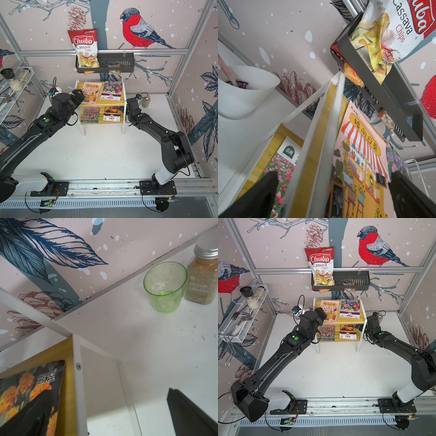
fingers to the pink bag at (360, 160) forward along the gripper's pointing direction	6cm.
claw tip to the white bowl at (240, 90) distance	28cm.
the pink bag at (360, 160) side-to-side offset from the fingertips	4cm right.
